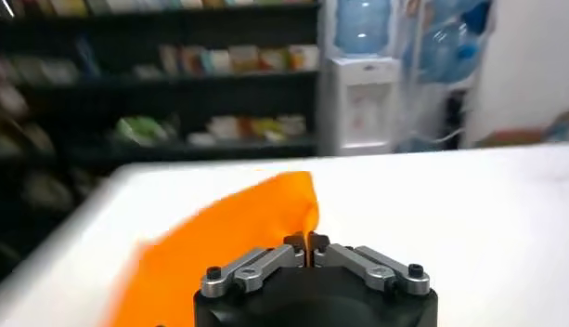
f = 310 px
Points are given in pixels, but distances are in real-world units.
How far is the point at (220, 127) located from the point at (566, 27)? 6.9 feet
Is the gap between the camera and the point at (511, 240) smaller than 0.6 feet? No
Find the distance between the point at (513, 268) and the camera. 1.2 feet
